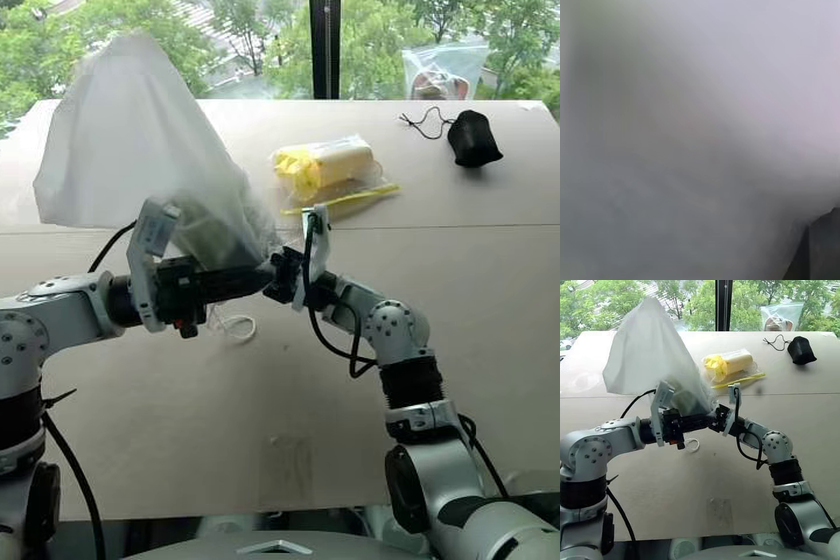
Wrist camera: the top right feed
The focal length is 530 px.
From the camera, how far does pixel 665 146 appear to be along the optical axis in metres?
0.069

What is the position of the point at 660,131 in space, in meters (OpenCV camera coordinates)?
(-0.005, -0.001, 0.069)

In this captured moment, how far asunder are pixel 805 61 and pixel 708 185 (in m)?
0.022

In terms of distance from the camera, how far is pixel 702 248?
0.245 ft

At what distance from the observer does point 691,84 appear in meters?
0.069

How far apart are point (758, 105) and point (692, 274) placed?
0.025 meters

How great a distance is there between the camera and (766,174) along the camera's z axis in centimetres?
7.5

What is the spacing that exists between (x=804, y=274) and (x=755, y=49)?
0.030 metres

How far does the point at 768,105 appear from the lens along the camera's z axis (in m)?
0.073

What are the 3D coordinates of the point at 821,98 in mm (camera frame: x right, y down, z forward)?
(18, -6, 77)

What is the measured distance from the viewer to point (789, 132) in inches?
2.94

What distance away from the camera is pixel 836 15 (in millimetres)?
77

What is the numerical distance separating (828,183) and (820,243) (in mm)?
12

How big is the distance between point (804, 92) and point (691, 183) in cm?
2.0

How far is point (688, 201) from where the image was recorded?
0.236 feet

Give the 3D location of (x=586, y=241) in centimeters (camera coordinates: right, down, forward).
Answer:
(-1.4, 1.3, 6.9)

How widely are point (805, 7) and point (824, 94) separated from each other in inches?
0.49

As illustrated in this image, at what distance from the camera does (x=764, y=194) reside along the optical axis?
76 mm
